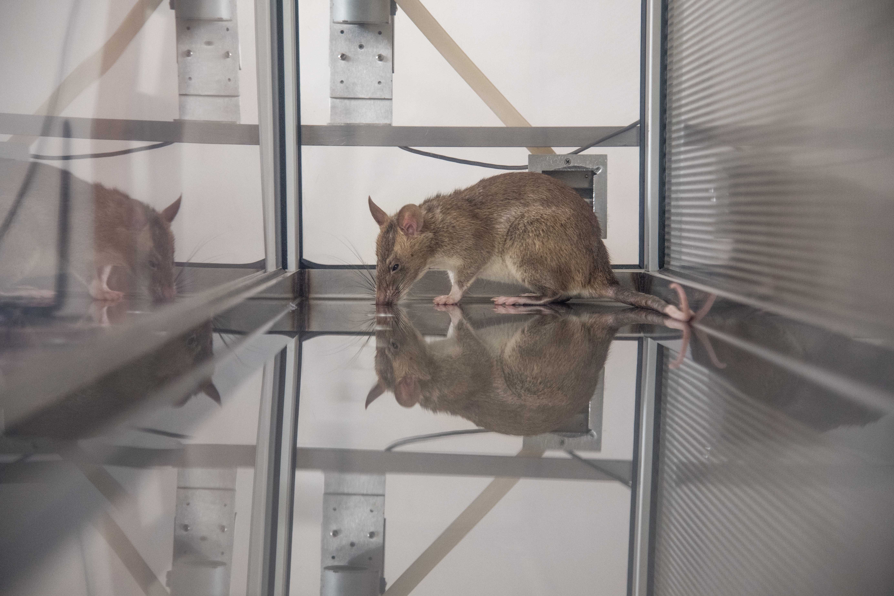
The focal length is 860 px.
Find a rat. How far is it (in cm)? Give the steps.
Pixel: (502, 244)
Opposite edges: (379, 230), (679, 289)
Size in pixels = sqrt((679 - 379)^2 + (289 - 230)^2) = 306 px
Actual size ≈ 32.0 cm
Distance = focal length * actual size / size in pixels = 860 * 32.0 / 306 = 89.9 cm
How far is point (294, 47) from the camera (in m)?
0.925
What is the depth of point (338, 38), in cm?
93.1
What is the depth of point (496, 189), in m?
0.913
